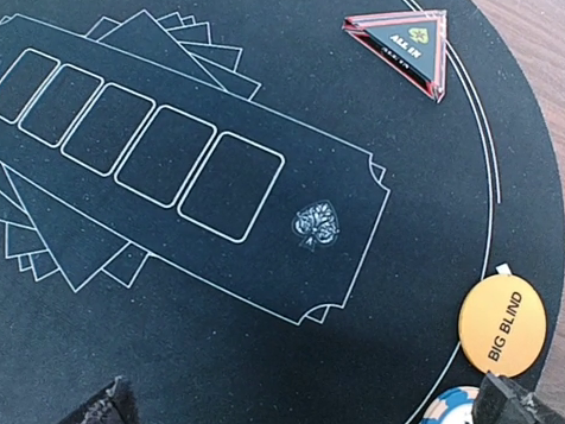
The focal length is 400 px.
dist the surface at x=319, y=39 to the surface at x=25, y=154 (centimeters) = 17.0
range to the surface at x=25, y=154 (centimeters) = 17.7
the surface at x=319, y=39 range from camera (centimeters) = 20.8
the surface at x=302, y=367 depth (centimeters) = 15.6
closer to camera (the surface at x=242, y=106 vs the surface at x=501, y=348) = surface at x=501, y=348
